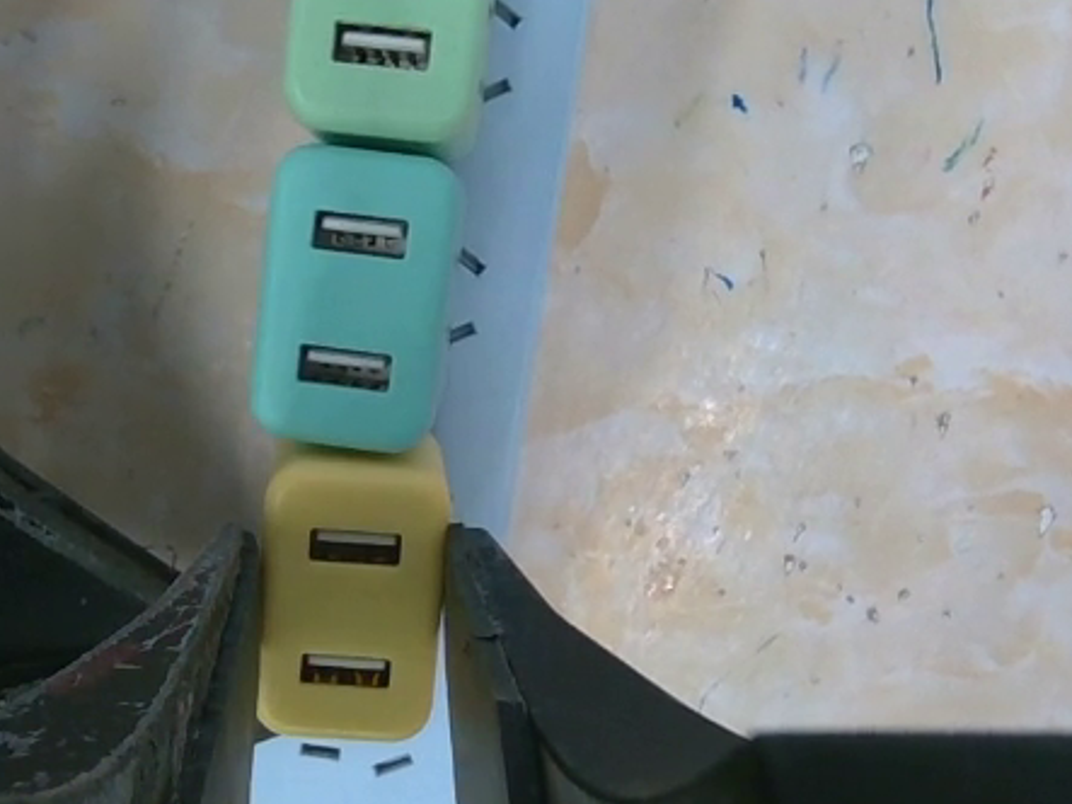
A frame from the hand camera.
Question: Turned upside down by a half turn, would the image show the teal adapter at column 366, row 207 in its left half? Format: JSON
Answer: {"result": "no"}

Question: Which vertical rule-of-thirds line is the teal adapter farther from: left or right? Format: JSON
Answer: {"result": "right"}

